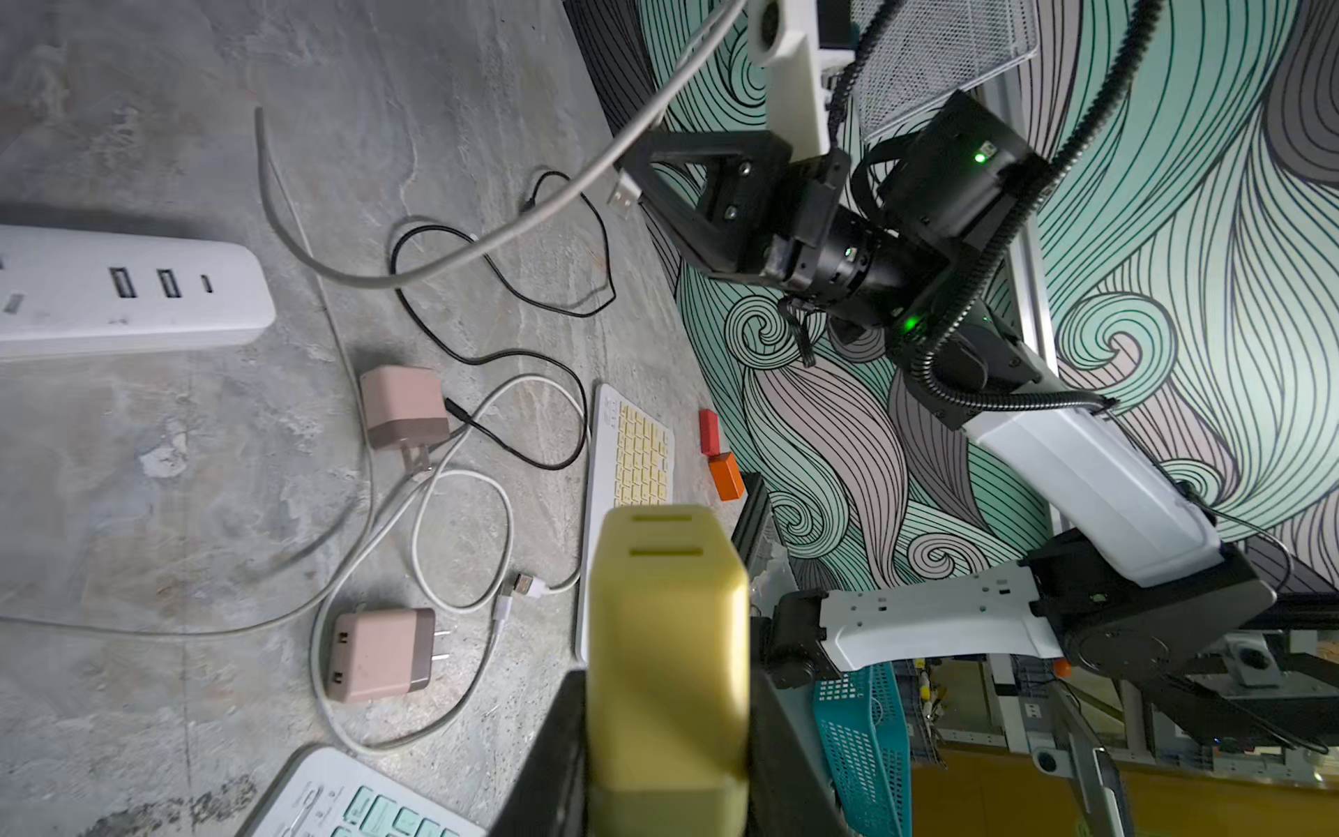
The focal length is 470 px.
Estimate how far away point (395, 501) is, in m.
0.29
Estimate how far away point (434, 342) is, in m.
0.34
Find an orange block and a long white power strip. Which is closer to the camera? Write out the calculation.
Orange block: at (722, 463), depth: about 65.6 cm
Long white power strip: at (146, 294), depth: about 20.0 cm
Compare the depths: 20.0 < 65.6
Closer to the camera: long white power strip
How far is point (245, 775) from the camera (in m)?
0.22
